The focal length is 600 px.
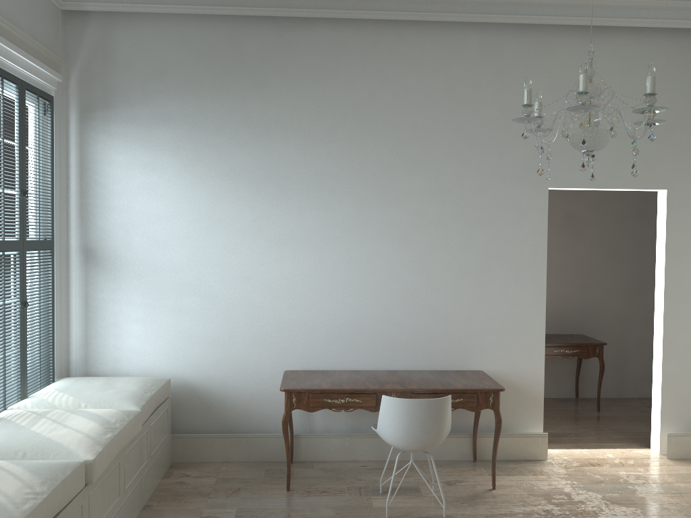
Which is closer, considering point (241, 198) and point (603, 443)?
point (241, 198)

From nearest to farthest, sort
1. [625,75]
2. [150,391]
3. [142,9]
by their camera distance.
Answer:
[150,391], [142,9], [625,75]

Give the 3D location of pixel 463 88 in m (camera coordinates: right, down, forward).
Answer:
(0.87, -1.25, 4.38)

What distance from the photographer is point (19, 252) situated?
356 cm

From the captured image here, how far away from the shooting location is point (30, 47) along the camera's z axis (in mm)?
3694

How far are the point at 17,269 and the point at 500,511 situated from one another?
321 centimetres

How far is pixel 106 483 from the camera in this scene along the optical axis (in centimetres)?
294

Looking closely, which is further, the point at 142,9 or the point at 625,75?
the point at 625,75

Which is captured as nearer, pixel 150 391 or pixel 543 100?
pixel 150 391

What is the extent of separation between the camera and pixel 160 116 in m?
4.28

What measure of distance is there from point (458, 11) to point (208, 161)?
2072 millimetres

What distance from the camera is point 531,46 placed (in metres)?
4.39

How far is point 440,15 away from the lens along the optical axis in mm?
4237

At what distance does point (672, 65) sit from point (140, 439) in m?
4.51

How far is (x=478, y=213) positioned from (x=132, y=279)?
2.56m

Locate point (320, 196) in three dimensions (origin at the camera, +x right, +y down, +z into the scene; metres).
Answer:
(-0.18, -0.45, 4.35)

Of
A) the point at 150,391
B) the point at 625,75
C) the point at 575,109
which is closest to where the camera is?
the point at 575,109

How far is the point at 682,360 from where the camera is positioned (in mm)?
4522

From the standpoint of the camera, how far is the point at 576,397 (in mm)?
6108

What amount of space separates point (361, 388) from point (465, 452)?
3.73 feet

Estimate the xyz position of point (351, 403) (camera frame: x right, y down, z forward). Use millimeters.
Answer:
(40, 909, 3777)

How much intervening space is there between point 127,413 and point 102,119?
2151mm

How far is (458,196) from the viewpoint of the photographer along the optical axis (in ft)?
14.4
